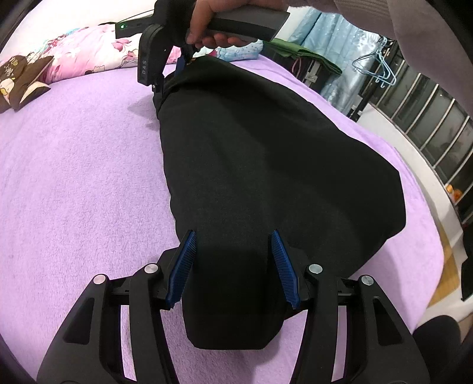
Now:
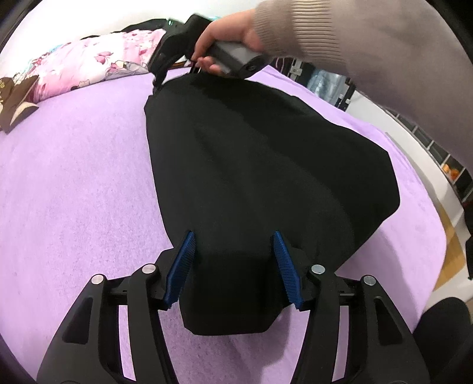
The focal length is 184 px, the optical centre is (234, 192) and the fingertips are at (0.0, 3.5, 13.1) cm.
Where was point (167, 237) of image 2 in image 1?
[176, 234]
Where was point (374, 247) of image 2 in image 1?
[376, 259]
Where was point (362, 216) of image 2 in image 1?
[369, 232]
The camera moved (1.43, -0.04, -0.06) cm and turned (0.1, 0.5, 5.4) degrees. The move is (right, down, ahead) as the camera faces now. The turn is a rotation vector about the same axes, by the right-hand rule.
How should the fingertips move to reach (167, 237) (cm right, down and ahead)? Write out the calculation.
Match in image 1: (176, 234)
Lens distortion: too large to triangulate
Depth ≈ 17.3 cm
Right of the camera ≈ -6.7 cm
Down from the camera ≈ 4.6 cm
Offset = (right, down, depth) − fingertips = (-6.7, 4.6, 17.3) − (0.0, 3.5, 13.1) = (-6.7, 1.1, 4.2) cm
Between the fingers? no
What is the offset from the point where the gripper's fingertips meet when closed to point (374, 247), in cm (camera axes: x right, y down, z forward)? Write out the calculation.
Match in image 1: (376, 259)
Lens distortion: too large to triangulate
Depth ≈ 20.7 cm
Right of the camera ≈ 21.2 cm
Down from the camera ≈ 8.2 cm
Offset = (right, down, depth) − fingertips = (21.2, 8.2, 20.7) − (0.0, 3.5, 13.1) = (21.2, 4.7, 7.6) cm
Between the fingers? no
